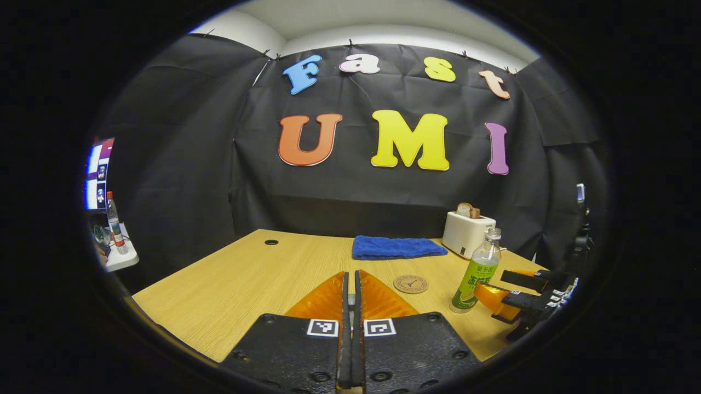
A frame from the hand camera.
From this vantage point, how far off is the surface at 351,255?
548 millimetres
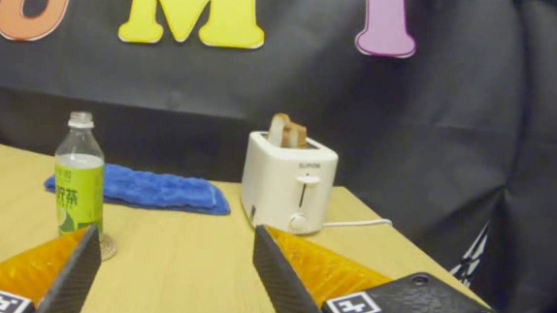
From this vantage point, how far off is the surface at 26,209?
394 millimetres
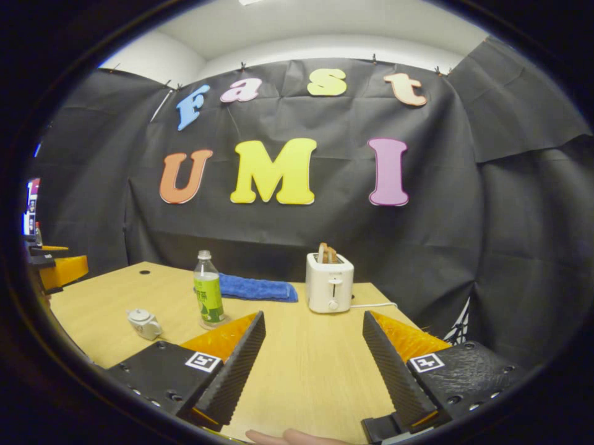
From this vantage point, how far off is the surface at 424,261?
647 millimetres
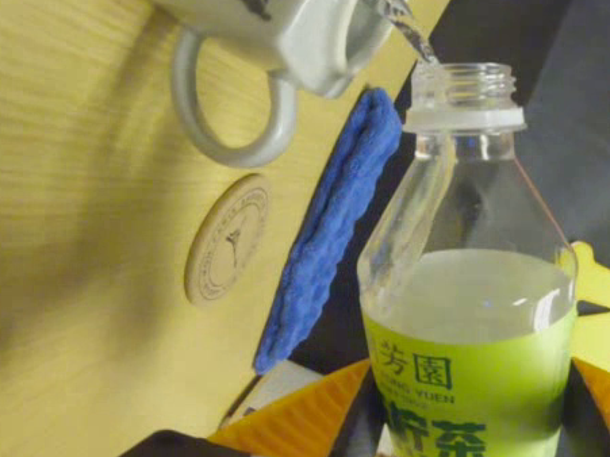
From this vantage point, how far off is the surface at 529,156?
613 millimetres
